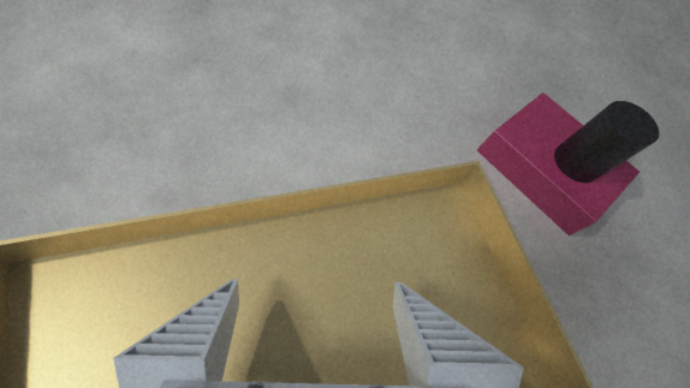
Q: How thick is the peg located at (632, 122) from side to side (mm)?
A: 28 mm
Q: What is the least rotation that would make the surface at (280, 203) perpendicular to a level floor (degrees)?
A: 1°
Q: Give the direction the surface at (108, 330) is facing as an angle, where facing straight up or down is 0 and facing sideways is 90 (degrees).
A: 0°
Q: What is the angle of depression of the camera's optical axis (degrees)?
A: 60°
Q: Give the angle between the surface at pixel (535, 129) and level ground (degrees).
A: 0°
